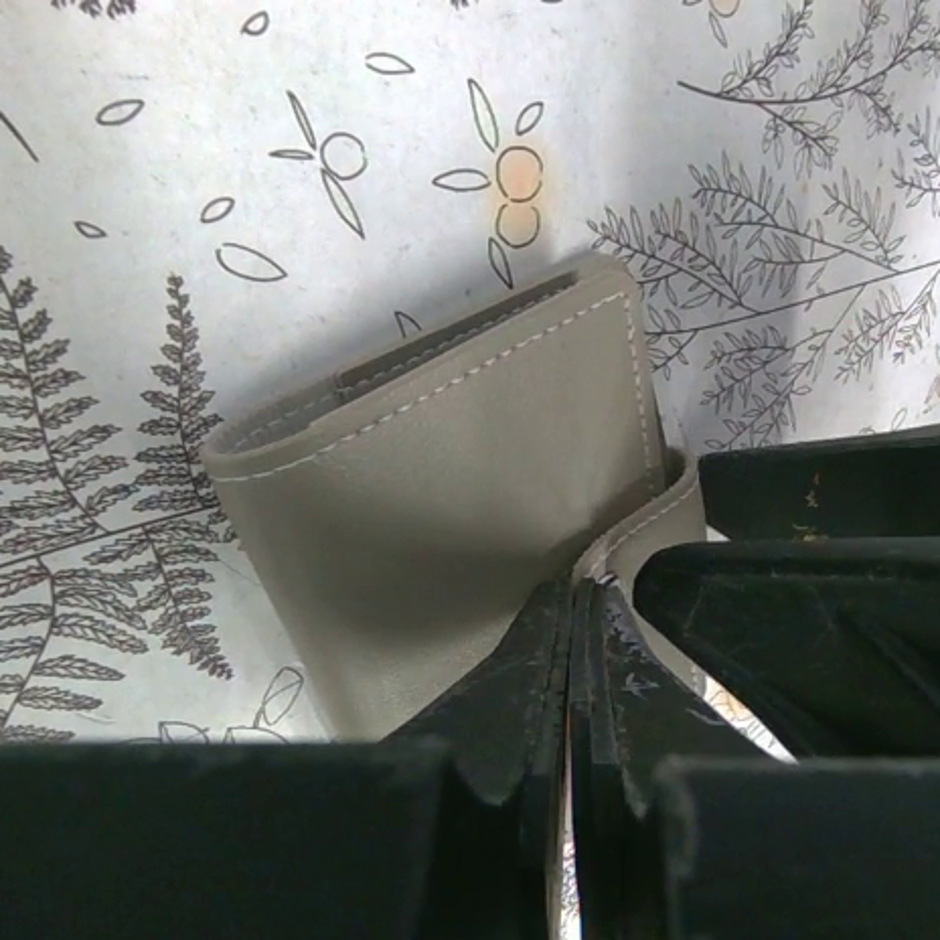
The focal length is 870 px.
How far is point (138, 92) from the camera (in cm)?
10.7
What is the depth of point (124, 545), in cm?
12.1
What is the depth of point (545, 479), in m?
0.142
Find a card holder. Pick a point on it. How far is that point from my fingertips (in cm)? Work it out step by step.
Where the fingertips would meet: pixel (576, 605), depth ≈ 14.9 cm
Card holder: pixel (462, 471), depth ≈ 13.2 cm
Forward = object depth - fingertip depth = 13.2 - 14.9 = -1.7 cm
Right of the fingertips ≈ -1.7 cm
Down from the fingertips ≈ -2.2 cm
Total distance = √(forward² + right² + down²) = √((-1.7)² + (-1.7)² + (-2.2)²) = 3.3 cm
